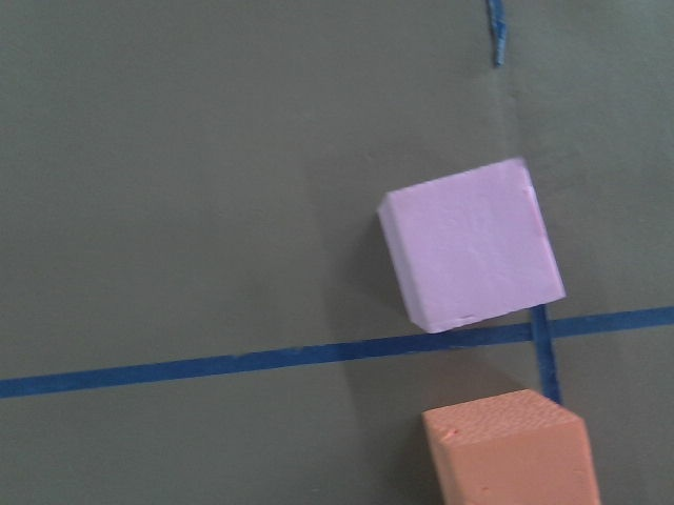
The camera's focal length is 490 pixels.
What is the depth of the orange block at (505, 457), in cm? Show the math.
Physical size ≈ 6.8 cm
Endpoints: (436, 471), (588, 442)
Size in the image = sqrt((588 - 436)^2 + (471 - 442)^2) = 155 px
Depth = focal length * physical size / size in the image = 490 * 6.8 / 155 = 21.5 cm
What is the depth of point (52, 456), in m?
0.260
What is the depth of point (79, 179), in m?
0.265
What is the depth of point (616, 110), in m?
0.266
